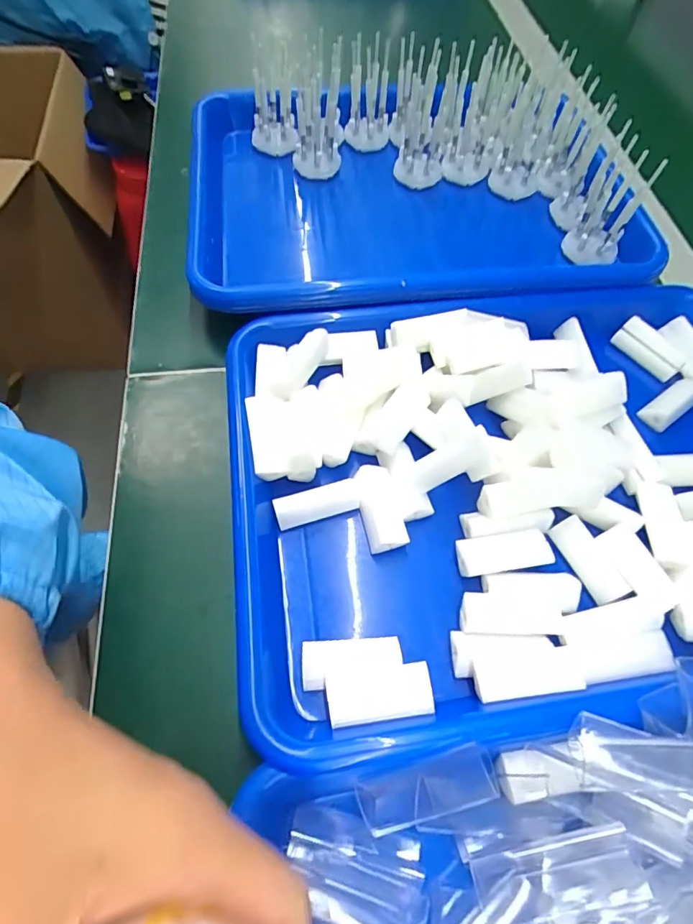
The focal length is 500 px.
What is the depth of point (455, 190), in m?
0.343
